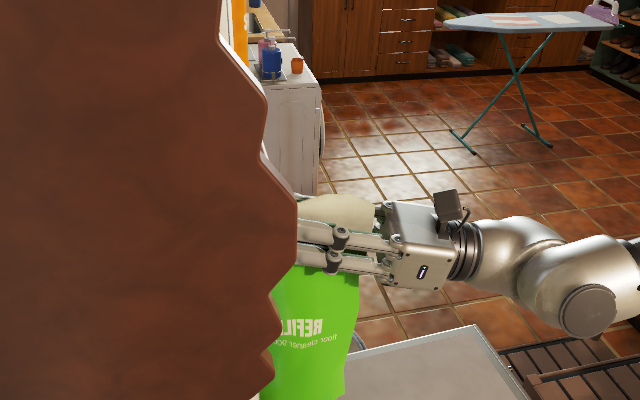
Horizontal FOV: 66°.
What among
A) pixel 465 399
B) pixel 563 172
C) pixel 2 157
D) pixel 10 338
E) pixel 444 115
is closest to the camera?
pixel 2 157

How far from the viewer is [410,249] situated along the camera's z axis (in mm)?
466

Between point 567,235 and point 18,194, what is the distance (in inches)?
118.37

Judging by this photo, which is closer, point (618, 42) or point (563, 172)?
point (563, 172)

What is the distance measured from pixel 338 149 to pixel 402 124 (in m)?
0.683

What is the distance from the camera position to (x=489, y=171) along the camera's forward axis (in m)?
3.339

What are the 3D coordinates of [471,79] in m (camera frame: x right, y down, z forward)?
(1.462, -1.163, 4.782)

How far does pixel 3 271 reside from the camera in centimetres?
20.6

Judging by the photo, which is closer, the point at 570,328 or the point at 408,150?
the point at 570,328

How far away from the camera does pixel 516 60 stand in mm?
4799

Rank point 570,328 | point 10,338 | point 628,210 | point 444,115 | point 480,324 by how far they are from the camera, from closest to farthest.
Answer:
point 10,338 → point 570,328 → point 480,324 → point 628,210 → point 444,115

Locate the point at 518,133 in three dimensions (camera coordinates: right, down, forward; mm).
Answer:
(1538, -515, 3840)

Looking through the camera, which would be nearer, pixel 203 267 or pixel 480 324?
pixel 203 267

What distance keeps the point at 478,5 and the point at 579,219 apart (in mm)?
2829

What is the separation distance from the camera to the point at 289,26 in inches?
183.36

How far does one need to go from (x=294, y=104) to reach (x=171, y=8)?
214.6 cm

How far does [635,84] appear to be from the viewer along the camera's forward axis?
179.80 inches

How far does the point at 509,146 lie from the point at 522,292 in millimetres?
3428

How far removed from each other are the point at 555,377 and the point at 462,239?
98.6 centimetres

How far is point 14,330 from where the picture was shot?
0.225m

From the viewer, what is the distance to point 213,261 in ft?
0.756

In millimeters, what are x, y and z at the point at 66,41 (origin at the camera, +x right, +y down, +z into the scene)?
(-84, -52, 163)

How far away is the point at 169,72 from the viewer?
0.581 feet
